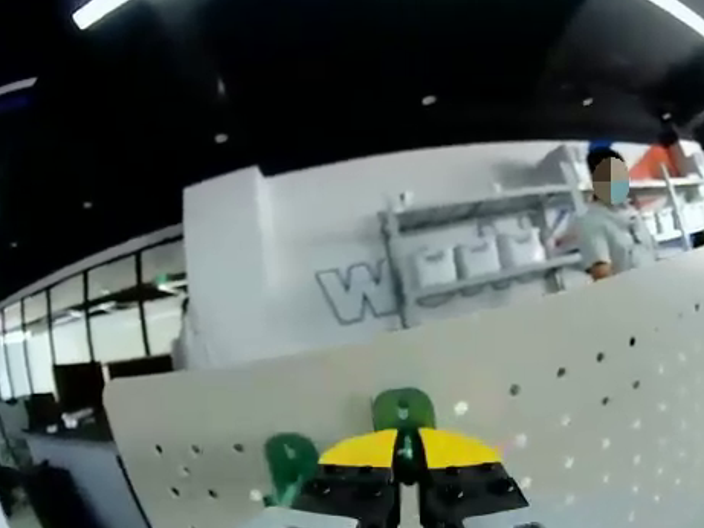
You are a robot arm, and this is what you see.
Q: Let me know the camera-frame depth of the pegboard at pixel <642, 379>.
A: Estimated at 11.6 cm.
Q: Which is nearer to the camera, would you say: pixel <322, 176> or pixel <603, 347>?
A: Pixel <603, 347> is closer to the camera.
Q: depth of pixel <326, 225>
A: It's about 273.5 cm away.
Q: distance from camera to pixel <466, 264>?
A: Maybe 201.5 cm.
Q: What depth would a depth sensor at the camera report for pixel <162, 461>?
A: 12.5 cm, roughly.
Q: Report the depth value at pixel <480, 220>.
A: Around 266.2 cm.
